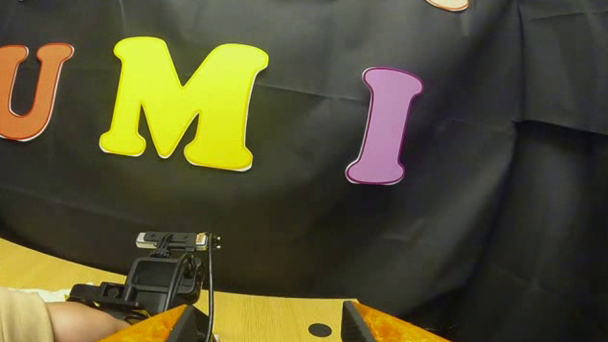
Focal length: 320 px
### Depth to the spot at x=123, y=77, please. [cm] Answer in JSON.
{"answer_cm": 58.8}

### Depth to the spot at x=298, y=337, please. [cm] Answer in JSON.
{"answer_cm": 58.6}

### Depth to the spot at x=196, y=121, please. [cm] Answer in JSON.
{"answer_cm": 64.6}

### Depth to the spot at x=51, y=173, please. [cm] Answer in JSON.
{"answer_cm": 57.5}

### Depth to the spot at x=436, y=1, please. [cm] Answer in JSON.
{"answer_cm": 71.2}

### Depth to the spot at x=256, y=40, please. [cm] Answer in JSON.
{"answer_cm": 64.6}

